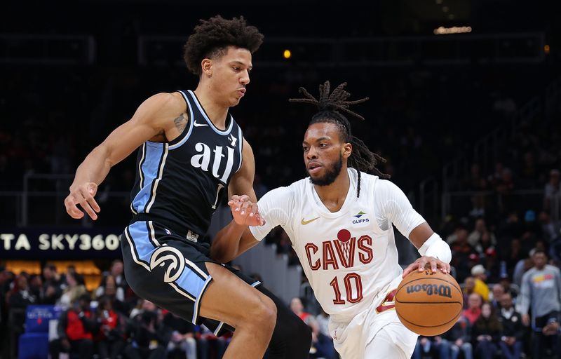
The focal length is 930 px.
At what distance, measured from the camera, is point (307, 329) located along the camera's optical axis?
5.98m

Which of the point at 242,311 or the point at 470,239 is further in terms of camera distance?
the point at 470,239

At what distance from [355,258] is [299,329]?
2.40ft

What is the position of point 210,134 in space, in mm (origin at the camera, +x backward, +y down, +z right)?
(-5906, -286, -445)

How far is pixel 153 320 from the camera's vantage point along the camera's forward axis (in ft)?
46.4

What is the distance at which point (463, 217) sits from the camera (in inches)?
704

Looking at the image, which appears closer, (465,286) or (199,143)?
(199,143)

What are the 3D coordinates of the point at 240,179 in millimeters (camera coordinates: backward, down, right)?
(-6266, -2, -266)

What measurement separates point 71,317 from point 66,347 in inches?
18.0

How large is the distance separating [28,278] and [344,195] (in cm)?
1112

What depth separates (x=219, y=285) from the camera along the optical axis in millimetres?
5527

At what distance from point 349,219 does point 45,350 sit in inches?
386

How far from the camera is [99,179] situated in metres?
5.37

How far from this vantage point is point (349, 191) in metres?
6.49

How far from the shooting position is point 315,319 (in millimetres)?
14508

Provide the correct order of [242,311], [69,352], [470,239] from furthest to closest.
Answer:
[470,239] → [69,352] → [242,311]

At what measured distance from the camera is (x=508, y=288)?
14.9 m

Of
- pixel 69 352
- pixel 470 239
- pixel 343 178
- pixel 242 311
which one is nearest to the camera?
pixel 242 311

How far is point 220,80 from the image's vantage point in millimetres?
6031

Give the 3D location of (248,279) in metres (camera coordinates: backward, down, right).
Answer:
(-5.89, 0.63, -0.20)

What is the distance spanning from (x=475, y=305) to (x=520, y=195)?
13.0 feet

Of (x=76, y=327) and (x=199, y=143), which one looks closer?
(x=199, y=143)

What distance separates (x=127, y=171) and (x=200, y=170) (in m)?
14.2
